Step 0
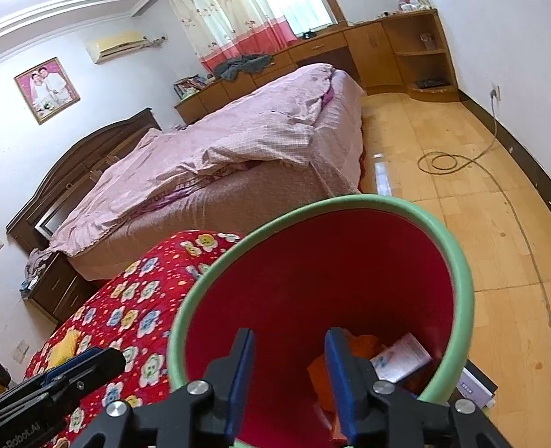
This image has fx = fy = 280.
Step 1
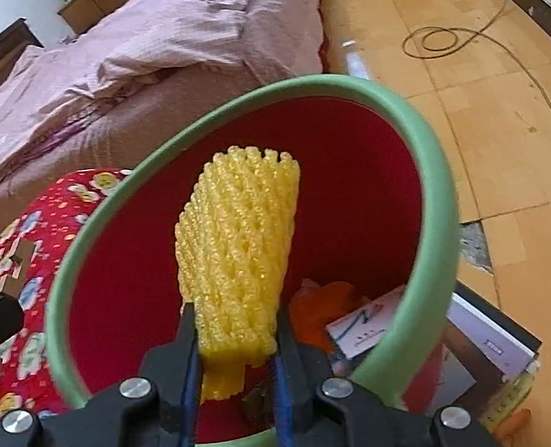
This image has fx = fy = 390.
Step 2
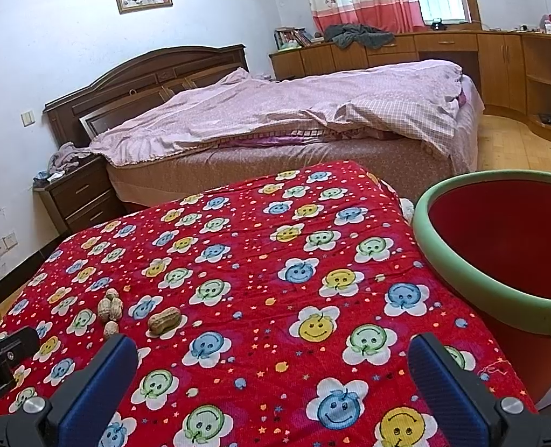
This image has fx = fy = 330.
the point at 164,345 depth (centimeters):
26
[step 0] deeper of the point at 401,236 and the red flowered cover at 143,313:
red flowered cover at 143,313
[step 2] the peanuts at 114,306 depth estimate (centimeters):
31
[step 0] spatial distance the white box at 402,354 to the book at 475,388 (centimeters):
13
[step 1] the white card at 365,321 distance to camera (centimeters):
34
